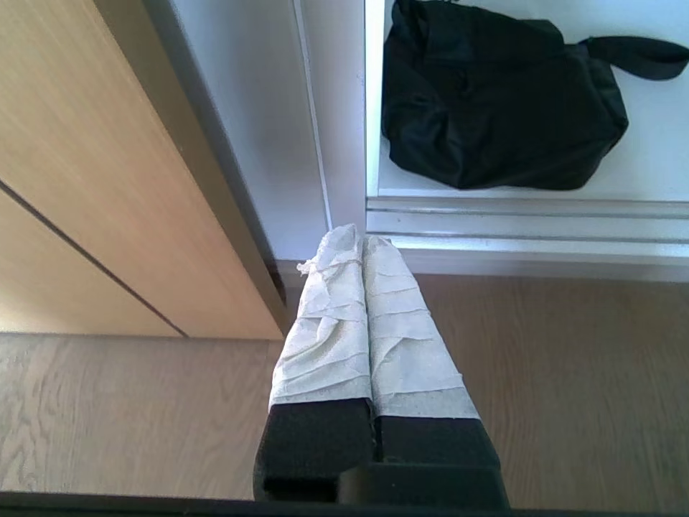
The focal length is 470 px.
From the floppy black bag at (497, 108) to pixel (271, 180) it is four hundred ten millimetres.
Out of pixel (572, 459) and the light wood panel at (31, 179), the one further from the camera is pixel (572, 459).
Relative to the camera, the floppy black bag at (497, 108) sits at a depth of seven hundred forty-three millimetres.
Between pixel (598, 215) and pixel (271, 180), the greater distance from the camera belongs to pixel (598, 215).
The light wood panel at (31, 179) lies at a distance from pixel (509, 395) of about six hundred fifty-five millimetres.
